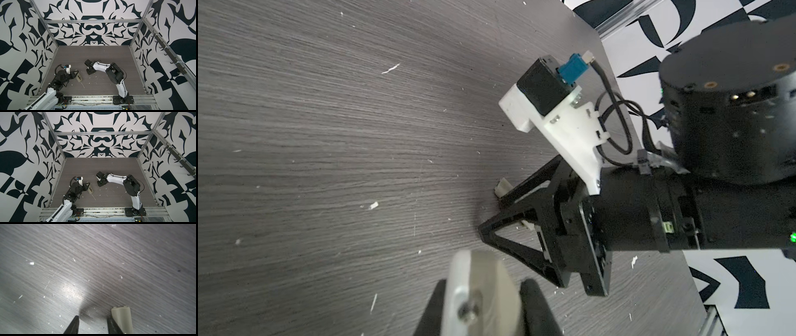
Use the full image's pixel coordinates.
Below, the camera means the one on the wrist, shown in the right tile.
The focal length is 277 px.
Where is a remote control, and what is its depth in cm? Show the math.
Location: (481, 314)
Endpoints: (440, 323), (524, 323)
Size in the image = 524 - 440 = 84 px
Real size: about 2.1 cm
Depth = focal length * real size / size in the image = 277 * 2.1 / 84 = 6.9 cm
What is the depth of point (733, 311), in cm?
61.2
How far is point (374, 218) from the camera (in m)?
0.195
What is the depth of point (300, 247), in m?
0.161
